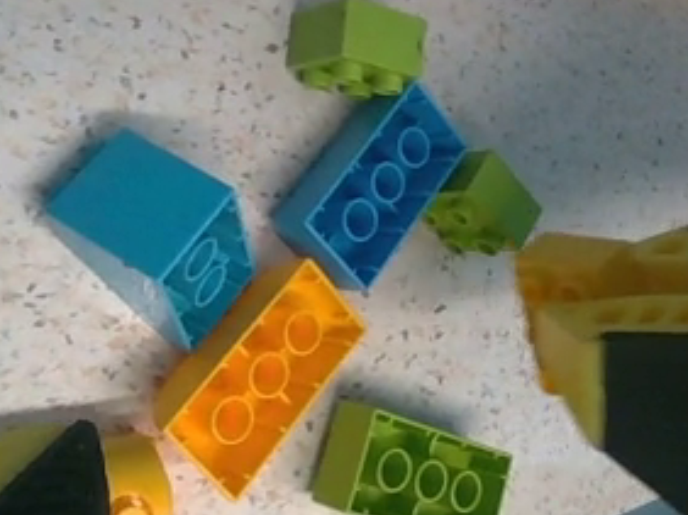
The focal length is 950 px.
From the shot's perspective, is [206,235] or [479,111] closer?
[206,235]

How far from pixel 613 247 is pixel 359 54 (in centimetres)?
9.5

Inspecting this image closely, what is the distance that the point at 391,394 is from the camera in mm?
330

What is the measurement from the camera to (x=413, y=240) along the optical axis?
0.335 m

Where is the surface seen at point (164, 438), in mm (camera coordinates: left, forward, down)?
(50, 282, 50)

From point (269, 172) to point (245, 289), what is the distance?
3.9 cm

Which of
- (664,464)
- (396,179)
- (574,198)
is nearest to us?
(664,464)

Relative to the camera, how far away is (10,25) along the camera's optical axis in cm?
25.2

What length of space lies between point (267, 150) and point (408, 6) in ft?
0.261

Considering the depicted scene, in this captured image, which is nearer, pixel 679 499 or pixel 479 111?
pixel 679 499

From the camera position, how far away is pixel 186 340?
271 mm

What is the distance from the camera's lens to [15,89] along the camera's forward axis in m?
0.254

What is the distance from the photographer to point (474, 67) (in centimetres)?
35.1

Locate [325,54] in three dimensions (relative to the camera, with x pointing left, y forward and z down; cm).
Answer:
(0.5, 28.4, -6.2)

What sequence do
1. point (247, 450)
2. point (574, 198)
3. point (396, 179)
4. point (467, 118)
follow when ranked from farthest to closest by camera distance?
1. point (574, 198)
2. point (467, 118)
3. point (396, 179)
4. point (247, 450)

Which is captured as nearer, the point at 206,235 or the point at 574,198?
the point at 206,235

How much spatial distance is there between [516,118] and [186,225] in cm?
16.7

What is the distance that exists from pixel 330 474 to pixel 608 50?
0.216m

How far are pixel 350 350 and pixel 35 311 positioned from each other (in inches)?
3.55

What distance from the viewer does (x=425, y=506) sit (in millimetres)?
318

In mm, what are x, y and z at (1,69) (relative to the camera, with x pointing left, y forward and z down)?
(90, 251, -50)

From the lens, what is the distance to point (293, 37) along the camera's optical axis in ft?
0.983

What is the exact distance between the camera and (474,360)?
35.3cm
